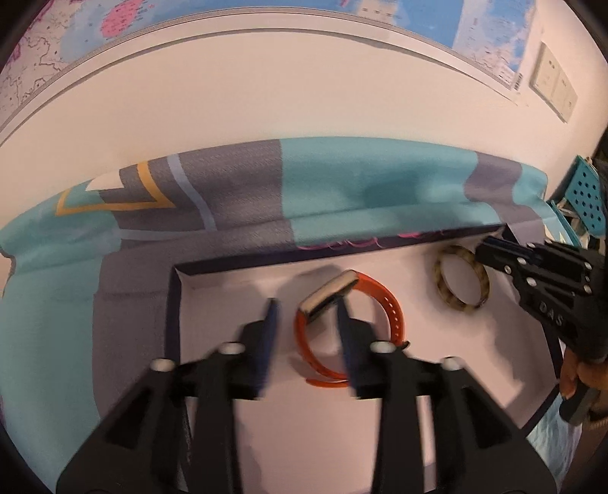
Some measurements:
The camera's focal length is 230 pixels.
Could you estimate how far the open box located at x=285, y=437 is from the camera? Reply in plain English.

Relative to the camera, the open box located at x=285, y=437 sits at a depth of 9.8cm.

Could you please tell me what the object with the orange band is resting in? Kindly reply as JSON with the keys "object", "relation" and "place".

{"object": "orange-banded watch", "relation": "in", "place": "shallow white box with dark edges"}

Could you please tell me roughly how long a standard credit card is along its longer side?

About 8.6 centimetres

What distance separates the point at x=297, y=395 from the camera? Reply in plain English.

The point at x=297, y=395 lies at roughly 11.3cm from the camera.

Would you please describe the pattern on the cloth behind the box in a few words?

Teal and grey colour blocks with yellow lines

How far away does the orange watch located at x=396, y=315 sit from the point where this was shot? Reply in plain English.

The orange watch located at x=396, y=315 appears at a camera distance of 13.1cm.

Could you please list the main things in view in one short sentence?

There is an orange-banded watch and a mottled brown ring in a shallow white box, a teal and grey cloth, a wall with switches and part of a map-like poster, black gripper parts, and a hand at the right.

